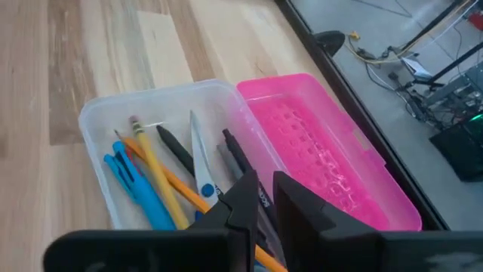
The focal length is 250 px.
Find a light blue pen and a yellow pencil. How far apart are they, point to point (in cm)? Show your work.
Light blue pen: pixel (133, 180), depth: about 17.9 cm
Yellow pencil: pixel (178, 216), depth: about 16.6 cm
Offset in the image plane: about 4.3 cm
Depth offset = 17.9 - 16.6 = 1.3 cm
Total distance = sqrt(offset in the image plane^2 + depth offset^2) = sqrt(4.3^2 + 1.3^2) = 4.5 cm
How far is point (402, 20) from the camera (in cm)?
368.4
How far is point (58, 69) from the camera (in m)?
0.22
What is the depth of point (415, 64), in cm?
280.1
